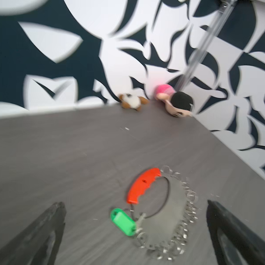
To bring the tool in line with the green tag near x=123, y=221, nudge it left.
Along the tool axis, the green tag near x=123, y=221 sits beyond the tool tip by 10.0 centimeters.
